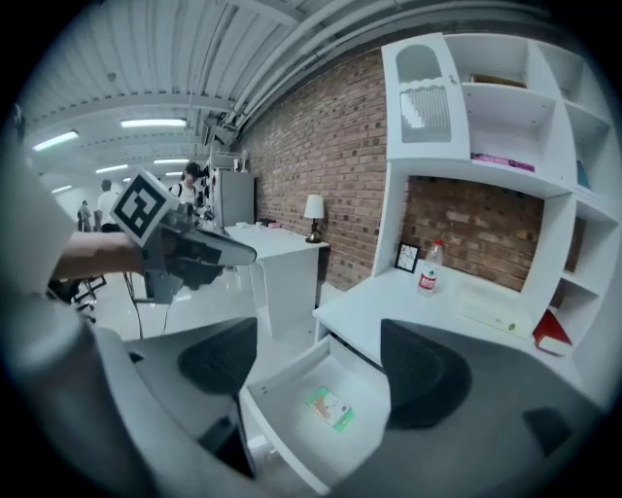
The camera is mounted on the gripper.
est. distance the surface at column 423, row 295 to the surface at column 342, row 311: 35.7 cm
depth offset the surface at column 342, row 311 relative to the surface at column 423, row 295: -7.4 cm
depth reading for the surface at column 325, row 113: 99.9 cm
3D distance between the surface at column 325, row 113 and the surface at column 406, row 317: 152.2 cm
